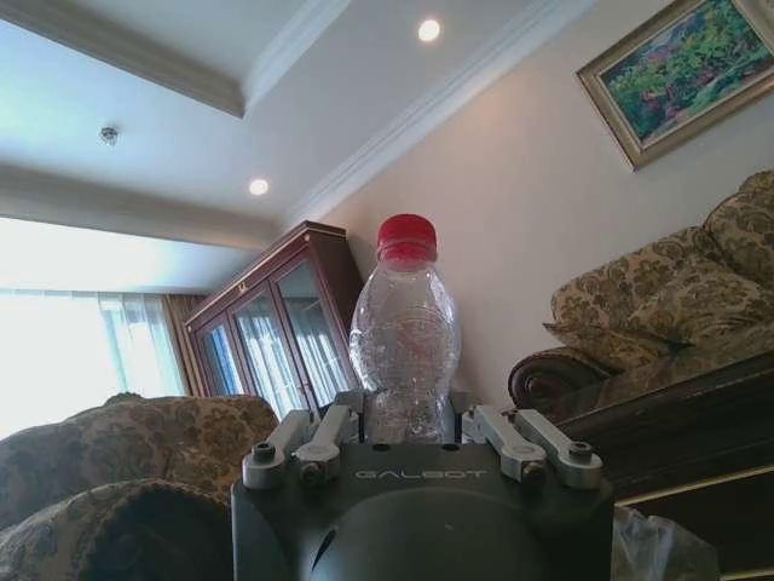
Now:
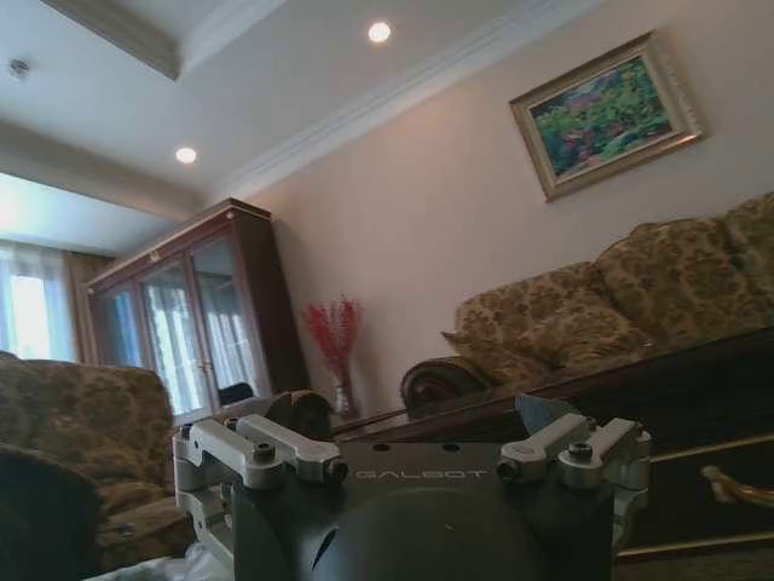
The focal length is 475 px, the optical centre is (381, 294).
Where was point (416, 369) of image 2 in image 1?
[522, 365]
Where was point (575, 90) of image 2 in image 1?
[649, 44]
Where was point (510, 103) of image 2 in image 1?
[578, 73]
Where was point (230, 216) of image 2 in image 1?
[307, 238]
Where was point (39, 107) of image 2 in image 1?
[128, 166]
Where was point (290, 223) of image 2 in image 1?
[365, 236]
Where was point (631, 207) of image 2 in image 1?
[737, 159]
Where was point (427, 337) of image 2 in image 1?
[528, 330]
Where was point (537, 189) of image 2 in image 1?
[621, 159]
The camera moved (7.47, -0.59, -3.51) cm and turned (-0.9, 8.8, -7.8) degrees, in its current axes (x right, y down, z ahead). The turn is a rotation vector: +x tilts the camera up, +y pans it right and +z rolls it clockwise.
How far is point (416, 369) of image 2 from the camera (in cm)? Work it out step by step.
Same point in image 1: (522, 365)
Lens distortion: small
With the camera's turn undone = (522, 365) rotated by (0.9, -8.8, 7.8) degrees = (436, 368)
Shift in x = 436 − 416 = 20 px
Pixels from centre = 436 − 381 = 55 px
Depth = (focal length × move right − pixels from centre × move ahead) ÷ shift = (475 × 7.47 − 55 × (-3.51)) ÷ 20 = (3548.25 − (-193.05)) ÷ 20 = 3741.3 ÷ 20 = 187.1 cm
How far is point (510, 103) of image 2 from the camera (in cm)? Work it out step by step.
Same point in image 1: (578, 73)
Lens distortion: small
With the camera's turn undone = (578, 73) rotated by (0.9, -8.8, 7.8) degrees = (525, 99)
Shift in x = 525 − 510 = 15 px
Pixels from centre = 525 − 381 = 144 px
Depth = (focal length × move right − pixels from centre × move ahead) ÷ shift = (475 × 7.47 − 144 × (-3.51)) ÷ 15 = (3548.25 − (-505.44)) ÷ 15 = 4053.69 ÷ 15 = 270.2 cm
